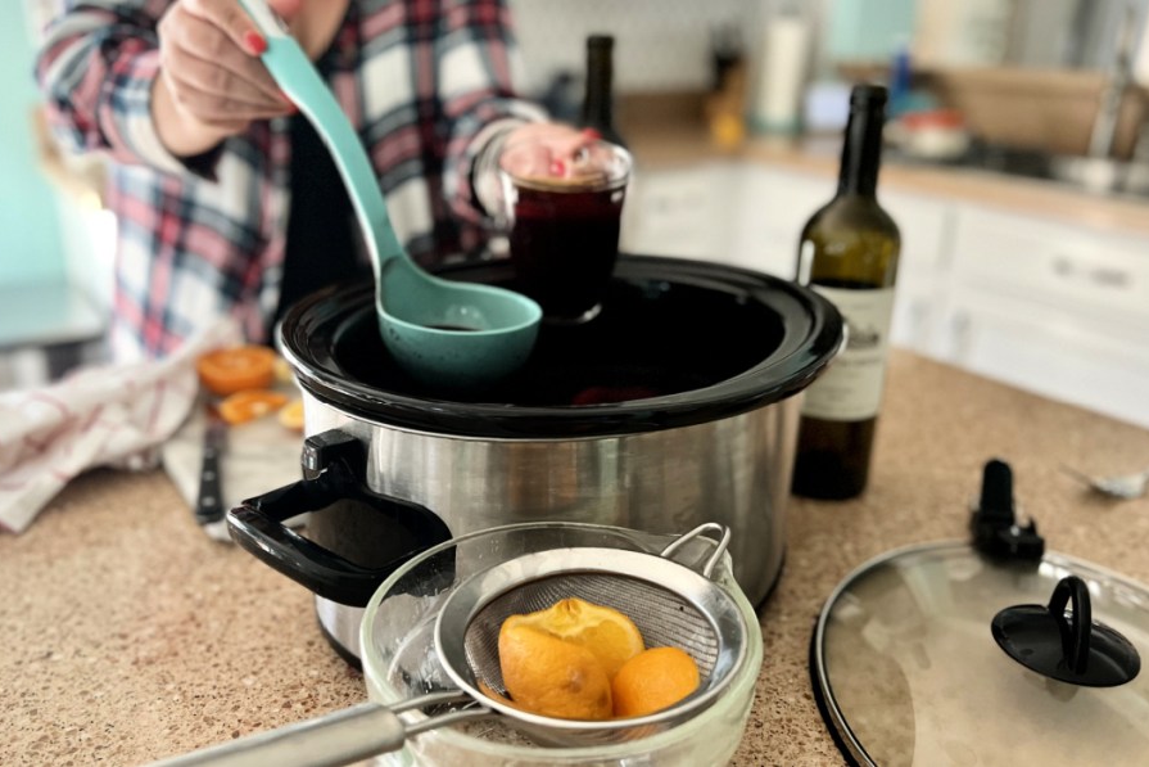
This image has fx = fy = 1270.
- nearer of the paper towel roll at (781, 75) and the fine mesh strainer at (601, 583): fine mesh strainer
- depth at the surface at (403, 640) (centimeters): 64.4
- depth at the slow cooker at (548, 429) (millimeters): 661
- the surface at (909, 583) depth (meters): 0.806
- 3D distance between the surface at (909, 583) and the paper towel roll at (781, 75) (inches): 93.9
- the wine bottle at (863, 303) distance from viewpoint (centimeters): 88.0
